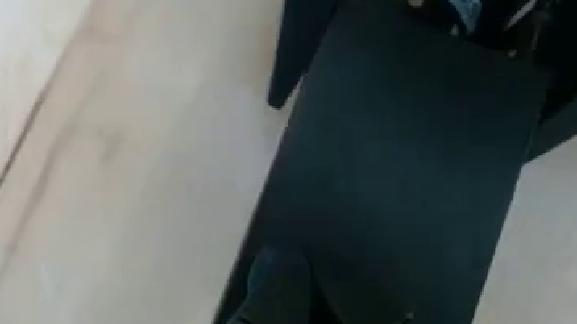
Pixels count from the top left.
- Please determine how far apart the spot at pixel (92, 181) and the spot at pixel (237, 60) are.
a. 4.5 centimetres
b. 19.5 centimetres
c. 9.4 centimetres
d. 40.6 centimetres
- a
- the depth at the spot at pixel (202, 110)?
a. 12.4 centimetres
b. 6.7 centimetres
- a
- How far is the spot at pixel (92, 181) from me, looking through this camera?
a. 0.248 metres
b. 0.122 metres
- b
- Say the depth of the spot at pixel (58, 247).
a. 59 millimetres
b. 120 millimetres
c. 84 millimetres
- b
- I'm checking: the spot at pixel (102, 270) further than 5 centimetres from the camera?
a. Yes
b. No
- a
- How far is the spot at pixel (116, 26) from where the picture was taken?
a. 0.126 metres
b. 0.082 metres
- a
